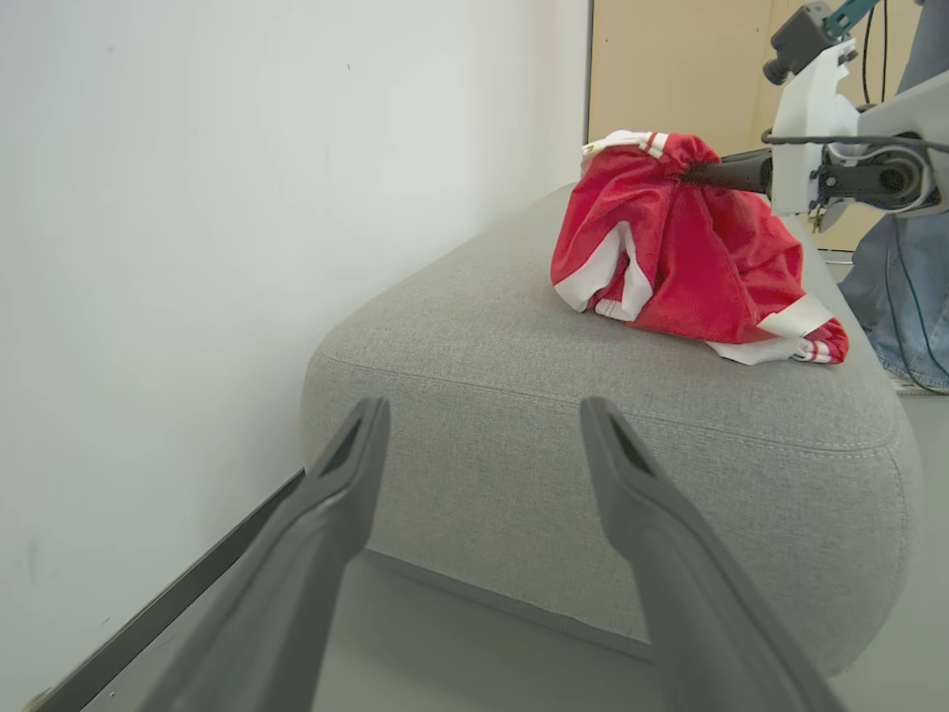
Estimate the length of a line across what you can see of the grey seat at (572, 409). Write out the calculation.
Real size ≈ 55.7 cm
Edges: (337, 326), (918, 532)
Size in pixels = √((918 - 337)² + (532 - 326)²) = 616 px
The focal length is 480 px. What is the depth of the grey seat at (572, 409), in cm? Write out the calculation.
Depth = focal length × real size / size in pixels = 480 × 55.7 / 616 = 43.4 cm
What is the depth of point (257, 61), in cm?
59.5
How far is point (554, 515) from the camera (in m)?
0.42
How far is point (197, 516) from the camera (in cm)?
65.2
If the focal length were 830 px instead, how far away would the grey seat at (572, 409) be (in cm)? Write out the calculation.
Depth = focal length × real size / size in pixels = 830 × 55.7 / 616 = 75.1 cm
